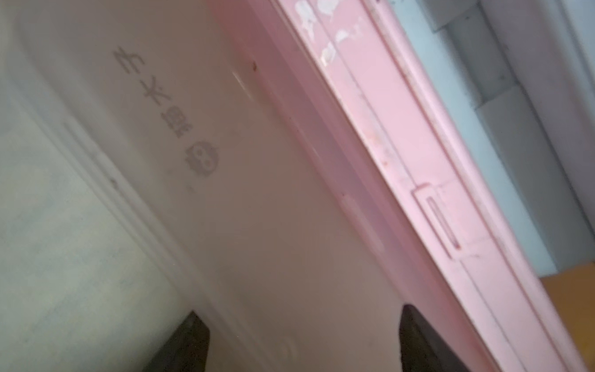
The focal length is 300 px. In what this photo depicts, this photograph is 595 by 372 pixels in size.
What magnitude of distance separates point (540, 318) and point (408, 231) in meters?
0.054

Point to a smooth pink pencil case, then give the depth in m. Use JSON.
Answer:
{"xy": [386, 172], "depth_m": 0.101}

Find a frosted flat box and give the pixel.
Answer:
[155,126]

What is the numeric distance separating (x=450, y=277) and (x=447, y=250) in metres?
0.011

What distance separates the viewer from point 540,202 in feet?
0.399

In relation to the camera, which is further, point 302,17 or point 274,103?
point 274,103

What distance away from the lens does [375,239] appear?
0.119 meters

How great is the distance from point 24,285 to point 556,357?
0.566 ft

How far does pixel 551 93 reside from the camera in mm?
89

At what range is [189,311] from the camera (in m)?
0.101

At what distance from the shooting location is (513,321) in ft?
0.375

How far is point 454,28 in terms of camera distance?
10.4 cm

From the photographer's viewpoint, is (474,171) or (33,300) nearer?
(33,300)

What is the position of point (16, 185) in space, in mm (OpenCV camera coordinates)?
(-72, 0, 77)

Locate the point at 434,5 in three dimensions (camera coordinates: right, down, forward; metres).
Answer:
(0.049, -0.061, 0.102)

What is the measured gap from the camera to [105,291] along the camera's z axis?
0.087 metres

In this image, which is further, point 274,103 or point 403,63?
point 274,103

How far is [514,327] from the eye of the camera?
115 millimetres
